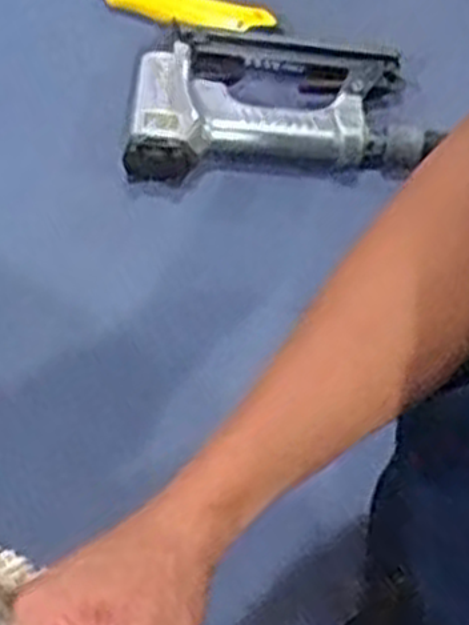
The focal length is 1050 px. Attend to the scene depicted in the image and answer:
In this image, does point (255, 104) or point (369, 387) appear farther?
point (255, 104)

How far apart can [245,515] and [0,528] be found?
0.237m

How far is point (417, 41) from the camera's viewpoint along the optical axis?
2.671 ft

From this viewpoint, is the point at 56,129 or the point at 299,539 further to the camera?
the point at 56,129

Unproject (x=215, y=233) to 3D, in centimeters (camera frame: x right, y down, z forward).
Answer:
(-1.4, -5.6, 75.8)

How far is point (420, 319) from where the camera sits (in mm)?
470

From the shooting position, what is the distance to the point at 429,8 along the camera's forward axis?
0.822 meters

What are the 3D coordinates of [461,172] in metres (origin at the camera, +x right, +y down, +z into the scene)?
(0.101, -0.062, 0.473)

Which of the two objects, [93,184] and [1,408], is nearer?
[1,408]

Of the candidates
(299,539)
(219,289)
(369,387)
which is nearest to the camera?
(369,387)

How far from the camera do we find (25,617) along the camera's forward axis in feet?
1.448

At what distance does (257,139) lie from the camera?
30.09 inches

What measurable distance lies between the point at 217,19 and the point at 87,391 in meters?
0.308

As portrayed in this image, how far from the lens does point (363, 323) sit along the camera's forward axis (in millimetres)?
472

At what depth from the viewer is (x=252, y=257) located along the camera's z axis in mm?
750

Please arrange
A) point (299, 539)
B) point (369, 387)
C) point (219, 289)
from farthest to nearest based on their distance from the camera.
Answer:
1. point (219, 289)
2. point (299, 539)
3. point (369, 387)

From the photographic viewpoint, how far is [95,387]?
2.330 feet

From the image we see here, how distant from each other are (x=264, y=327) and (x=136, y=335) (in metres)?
0.089

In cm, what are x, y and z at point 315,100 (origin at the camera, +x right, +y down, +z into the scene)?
(5.9, -15.5, 78.1)

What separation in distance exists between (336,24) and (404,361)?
0.428m

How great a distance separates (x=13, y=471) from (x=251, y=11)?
398mm

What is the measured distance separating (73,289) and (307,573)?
0.837ft

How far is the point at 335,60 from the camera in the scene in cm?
80.3
